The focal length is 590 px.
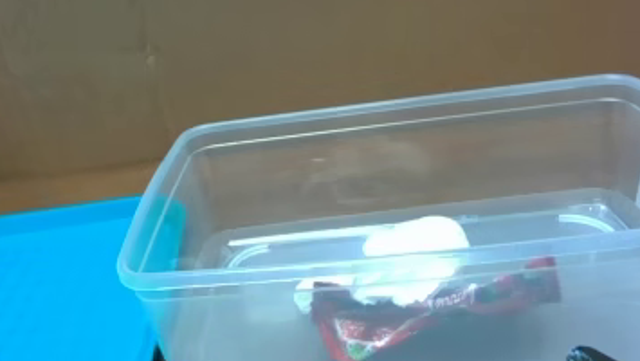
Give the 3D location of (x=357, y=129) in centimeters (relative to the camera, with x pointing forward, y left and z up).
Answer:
(41.9, -2.6, 3.7)

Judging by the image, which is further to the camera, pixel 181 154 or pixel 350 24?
pixel 350 24

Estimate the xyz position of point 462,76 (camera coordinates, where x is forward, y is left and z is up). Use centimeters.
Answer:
(60.1, -14.2, 10.5)

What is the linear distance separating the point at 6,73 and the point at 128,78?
132 mm

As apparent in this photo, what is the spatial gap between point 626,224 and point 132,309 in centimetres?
34.3

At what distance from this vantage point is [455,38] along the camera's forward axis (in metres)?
0.582

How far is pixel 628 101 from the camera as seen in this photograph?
15.50 inches

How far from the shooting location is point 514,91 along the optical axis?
40.8 cm

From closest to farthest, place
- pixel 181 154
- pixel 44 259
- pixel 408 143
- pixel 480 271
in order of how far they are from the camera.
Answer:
pixel 480 271, pixel 181 154, pixel 408 143, pixel 44 259

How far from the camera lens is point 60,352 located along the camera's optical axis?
0.373 metres

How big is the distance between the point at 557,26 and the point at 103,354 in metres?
0.496

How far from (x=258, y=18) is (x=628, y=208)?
0.357 m

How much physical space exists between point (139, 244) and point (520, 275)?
0.595 feet

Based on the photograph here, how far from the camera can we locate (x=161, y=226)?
1.083 ft

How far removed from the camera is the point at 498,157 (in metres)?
0.434

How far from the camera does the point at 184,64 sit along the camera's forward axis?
0.589 meters

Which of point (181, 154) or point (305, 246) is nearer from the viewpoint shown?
point (181, 154)

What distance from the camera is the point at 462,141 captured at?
0.427 m

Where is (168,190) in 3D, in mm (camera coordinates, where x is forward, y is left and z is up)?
(353, 93, -6)

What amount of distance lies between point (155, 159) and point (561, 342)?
0.471 metres

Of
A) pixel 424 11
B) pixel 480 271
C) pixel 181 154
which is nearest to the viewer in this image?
pixel 480 271

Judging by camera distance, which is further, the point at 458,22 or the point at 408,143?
the point at 458,22

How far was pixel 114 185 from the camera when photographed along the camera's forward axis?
595mm
